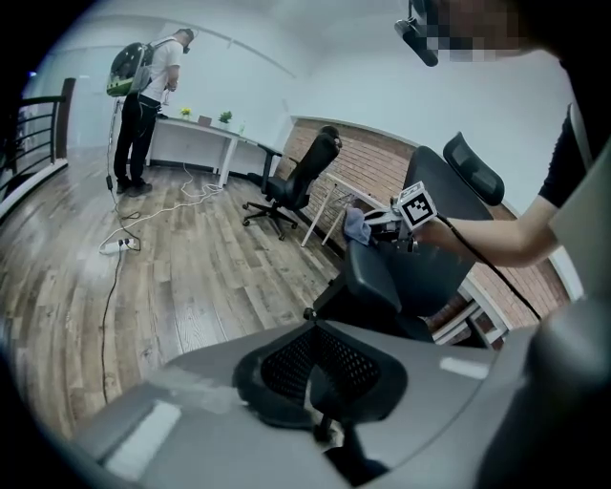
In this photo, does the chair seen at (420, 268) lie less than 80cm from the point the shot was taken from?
Yes
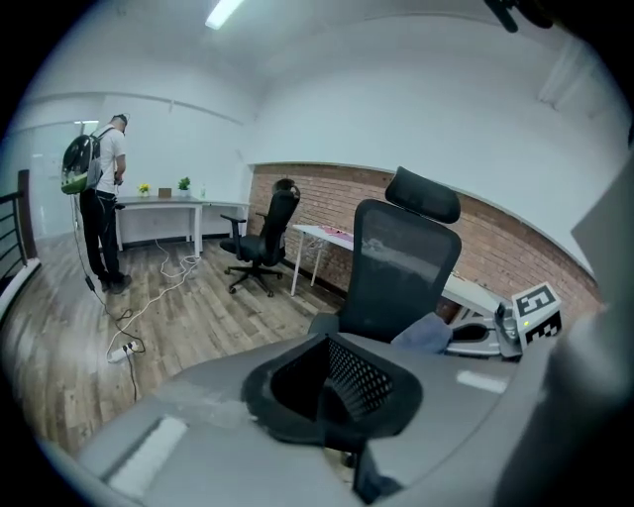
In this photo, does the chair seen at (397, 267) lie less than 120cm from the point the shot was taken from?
Yes
